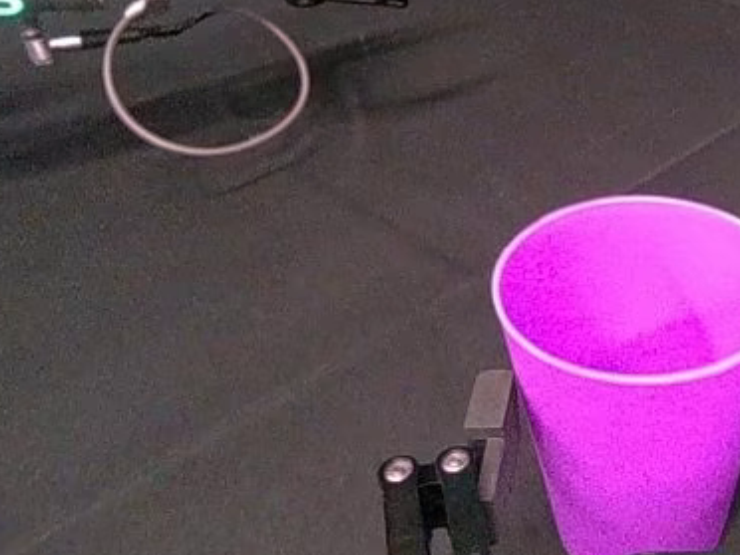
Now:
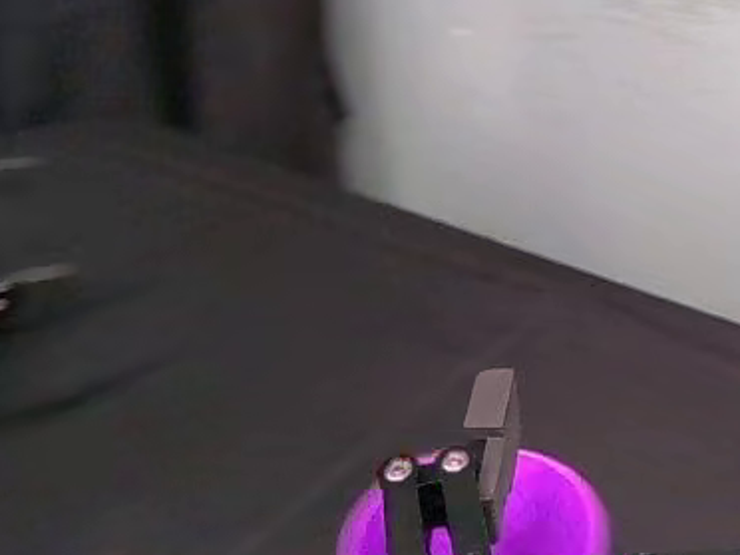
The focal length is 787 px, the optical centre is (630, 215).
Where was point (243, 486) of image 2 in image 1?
[596, 155]
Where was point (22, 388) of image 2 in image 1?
[397, 80]
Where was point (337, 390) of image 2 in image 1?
[665, 95]
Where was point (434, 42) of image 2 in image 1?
out of view
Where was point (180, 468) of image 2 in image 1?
[538, 139]
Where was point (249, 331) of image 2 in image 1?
[575, 50]
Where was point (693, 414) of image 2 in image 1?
out of view
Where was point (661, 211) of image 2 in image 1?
out of view
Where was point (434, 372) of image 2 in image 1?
out of view
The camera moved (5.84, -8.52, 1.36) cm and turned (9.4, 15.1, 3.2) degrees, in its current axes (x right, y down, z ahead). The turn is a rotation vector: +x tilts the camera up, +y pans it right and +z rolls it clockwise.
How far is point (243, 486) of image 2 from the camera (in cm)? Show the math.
Match in image 1: (596, 155)
Lens distortion: small
Corrected for the turn = (596, 155) rotated by (-9.4, -15.1, -3.2) degrees = (380, 293)
Parallax in y = 293 − 486 = -193 px
Pixels from centre = 293 − 215 = 78 px
Depth = (focal length × move down − pixels from centre × move ahead) / parallax = (787 × (-8.52) − 78 × 1.36) / (-193) = (-6705.24 − 106.08) / (-193) = -6811.32 / (-193) = 35.3 cm
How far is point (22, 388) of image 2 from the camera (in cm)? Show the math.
Match in image 1: (397, 80)
Lens distortion: too large to triangulate
Depth by eye ≈ 39.8 cm
